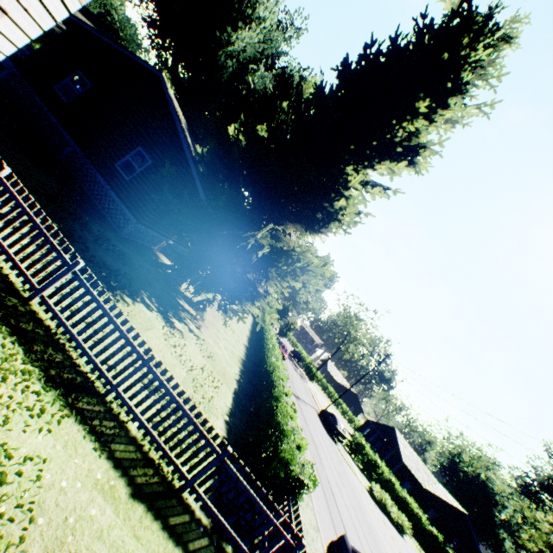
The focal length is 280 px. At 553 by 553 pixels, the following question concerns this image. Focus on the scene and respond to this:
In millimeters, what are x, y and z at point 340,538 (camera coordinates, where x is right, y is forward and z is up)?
(2008, 8742, -8291)

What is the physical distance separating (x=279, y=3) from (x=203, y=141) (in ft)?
60.8

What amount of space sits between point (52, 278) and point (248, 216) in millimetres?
11669

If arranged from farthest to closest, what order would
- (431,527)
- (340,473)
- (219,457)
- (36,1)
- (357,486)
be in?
(431,527), (357,486), (340,473), (219,457), (36,1)

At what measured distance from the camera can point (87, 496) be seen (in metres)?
4.06

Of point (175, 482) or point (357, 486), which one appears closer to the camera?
point (175, 482)

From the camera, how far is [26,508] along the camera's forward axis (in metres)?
3.36

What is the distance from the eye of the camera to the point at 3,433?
3695mm

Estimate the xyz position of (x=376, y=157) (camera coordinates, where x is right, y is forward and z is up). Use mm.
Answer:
(5417, 15008, 6449)

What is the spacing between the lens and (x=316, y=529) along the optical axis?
9898mm

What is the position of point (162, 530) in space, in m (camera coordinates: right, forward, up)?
(-1.96, 4.73, -4.34)

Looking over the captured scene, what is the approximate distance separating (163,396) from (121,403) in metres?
0.87

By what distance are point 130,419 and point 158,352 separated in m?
3.38

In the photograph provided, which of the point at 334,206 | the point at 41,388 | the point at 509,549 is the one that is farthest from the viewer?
the point at 509,549

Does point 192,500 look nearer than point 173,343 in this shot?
Yes

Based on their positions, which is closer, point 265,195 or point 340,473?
point 265,195

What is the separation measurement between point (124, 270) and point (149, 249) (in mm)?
6158

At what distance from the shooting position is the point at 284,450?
7988 mm

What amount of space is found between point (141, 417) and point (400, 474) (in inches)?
1922

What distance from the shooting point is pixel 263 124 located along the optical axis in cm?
2700

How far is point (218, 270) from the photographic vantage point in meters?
16.1

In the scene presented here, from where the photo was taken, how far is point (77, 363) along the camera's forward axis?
5.61 meters

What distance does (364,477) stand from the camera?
29.6m
